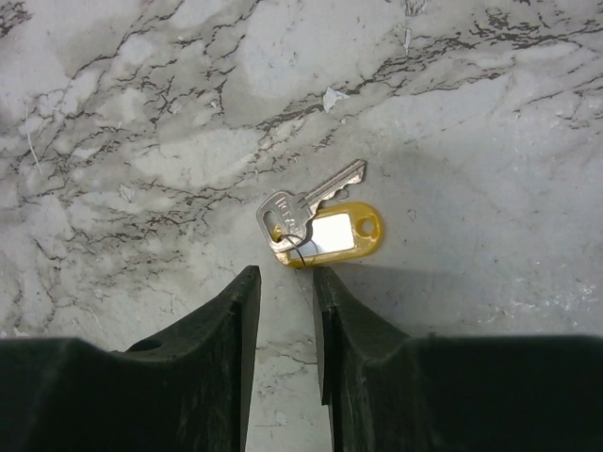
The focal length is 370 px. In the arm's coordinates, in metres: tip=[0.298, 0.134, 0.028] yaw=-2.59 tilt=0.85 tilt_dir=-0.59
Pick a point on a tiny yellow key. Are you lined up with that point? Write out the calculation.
Tiny yellow key: pixel (344, 231)
Where the gripper would land if lowered vertically: (300, 266)
Gap right in the image ≈ 0.020 m
Gap up in the image ≈ 0.016 m
Image right, in the arm's axes = (cos(yaw), sin(yaw)) = (cos(-2.59), sin(-2.59)) = (-0.852, -0.524)
Image up, in the arm's axes = (-sin(yaw), cos(yaw)) = (0.524, -0.852)
Move = gap right × image right + gap up × image up = 0.020 × (-0.852, -0.524) + 0.016 × (0.524, -0.852) = (-0.009, -0.024) m
Target = tip + move = (0.298, 0.134) + (-0.009, -0.024) = (0.289, 0.110) m
Length of the move = √((-0.009)² + (-0.024)²) = 0.026 m
Lined up (within 0.02 m)? 0.026 ≥ 0.02, so no
